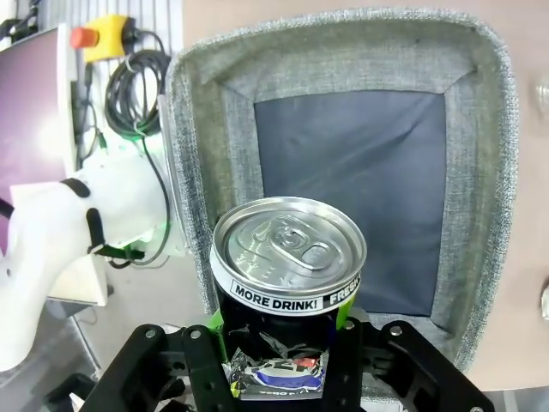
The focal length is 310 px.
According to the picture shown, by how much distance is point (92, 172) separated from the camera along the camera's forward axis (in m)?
0.41

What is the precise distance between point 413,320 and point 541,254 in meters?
0.14

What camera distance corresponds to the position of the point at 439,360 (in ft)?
0.26

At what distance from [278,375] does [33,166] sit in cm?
68.0

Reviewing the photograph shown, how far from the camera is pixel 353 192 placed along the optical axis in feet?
0.83

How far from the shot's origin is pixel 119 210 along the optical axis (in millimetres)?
431

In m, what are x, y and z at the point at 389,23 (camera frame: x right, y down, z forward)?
(0.067, -0.110, 0.150)

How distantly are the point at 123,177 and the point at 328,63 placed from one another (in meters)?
0.36

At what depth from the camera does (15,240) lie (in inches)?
11.34

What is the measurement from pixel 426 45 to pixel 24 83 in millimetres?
723

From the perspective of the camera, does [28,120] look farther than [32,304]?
Yes

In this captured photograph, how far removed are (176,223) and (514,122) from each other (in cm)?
47.2

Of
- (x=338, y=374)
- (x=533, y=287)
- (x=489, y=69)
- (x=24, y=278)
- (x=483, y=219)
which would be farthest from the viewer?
(x=24, y=278)

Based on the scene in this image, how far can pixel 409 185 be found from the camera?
0.766ft

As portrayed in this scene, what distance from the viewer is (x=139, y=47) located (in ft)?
1.40

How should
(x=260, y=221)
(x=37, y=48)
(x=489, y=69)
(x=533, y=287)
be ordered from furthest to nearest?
(x=37, y=48) > (x=533, y=287) > (x=489, y=69) > (x=260, y=221)

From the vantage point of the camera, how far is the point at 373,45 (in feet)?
0.65

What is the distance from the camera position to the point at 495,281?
0.16 metres

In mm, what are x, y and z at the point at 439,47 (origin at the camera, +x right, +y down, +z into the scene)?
(118, -118, 179)

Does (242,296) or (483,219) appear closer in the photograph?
(242,296)

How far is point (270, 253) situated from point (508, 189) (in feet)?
0.47

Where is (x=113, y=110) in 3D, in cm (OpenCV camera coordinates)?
(-27.1, -17.1, 45.5)

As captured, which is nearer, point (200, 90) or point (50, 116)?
point (200, 90)
